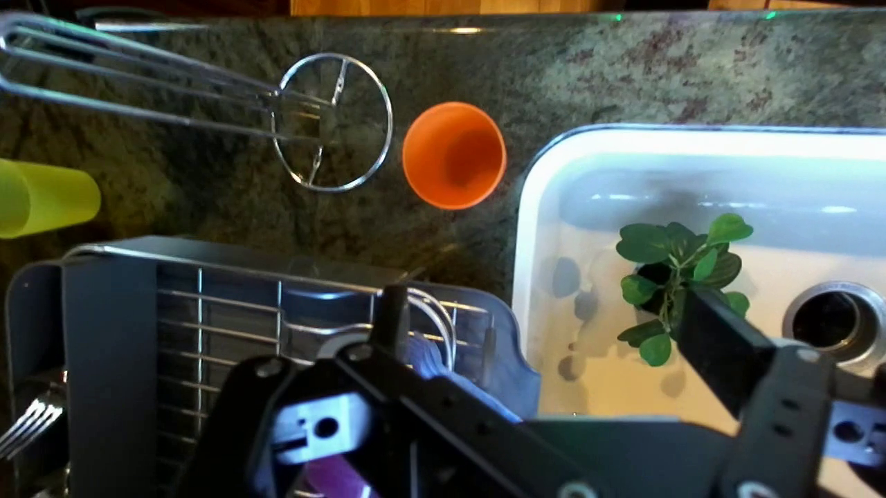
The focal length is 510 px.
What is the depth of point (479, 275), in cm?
46.3
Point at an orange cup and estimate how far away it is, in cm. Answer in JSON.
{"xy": [453, 155], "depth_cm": 42.6}
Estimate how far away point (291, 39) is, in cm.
48.0
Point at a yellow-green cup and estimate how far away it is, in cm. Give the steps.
Position in the image: (51, 197)
Opposite edges: (50, 165), (50, 230)
Size in the image = 230 − 165 = 65 px
Physical size ≈ 6.7 cm
Distance from the camera = focal length × physical size ÷ size in the image = 510 × 6.7 ÷ 65 = 52.6 cm
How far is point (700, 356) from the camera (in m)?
0.147
